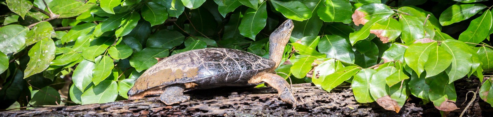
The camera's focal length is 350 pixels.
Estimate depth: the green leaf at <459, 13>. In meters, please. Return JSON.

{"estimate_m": 0.584}

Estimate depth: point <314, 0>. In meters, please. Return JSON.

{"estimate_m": 0.584}

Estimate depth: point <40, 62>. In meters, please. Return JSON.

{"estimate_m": 0.568}

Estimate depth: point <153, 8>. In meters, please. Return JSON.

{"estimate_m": 0.587}

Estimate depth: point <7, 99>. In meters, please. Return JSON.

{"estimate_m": 0.748}

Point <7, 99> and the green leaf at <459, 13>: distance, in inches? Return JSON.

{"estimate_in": 35.5}

